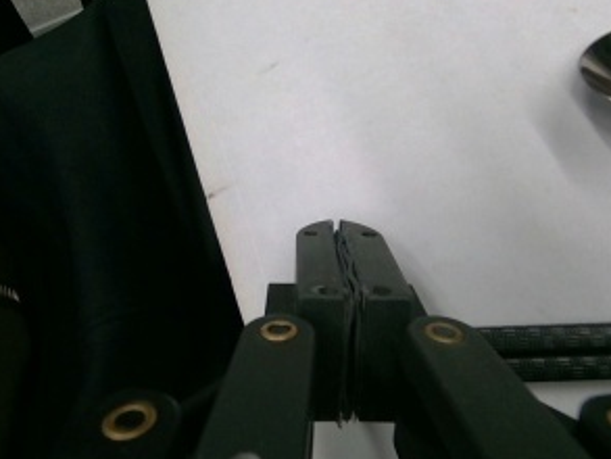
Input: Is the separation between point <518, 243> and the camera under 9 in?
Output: Yes
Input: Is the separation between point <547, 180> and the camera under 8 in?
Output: Yes
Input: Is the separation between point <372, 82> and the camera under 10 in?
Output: Yes
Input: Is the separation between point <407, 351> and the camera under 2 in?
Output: No
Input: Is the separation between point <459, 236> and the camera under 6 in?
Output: Yes
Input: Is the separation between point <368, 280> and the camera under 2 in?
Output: No
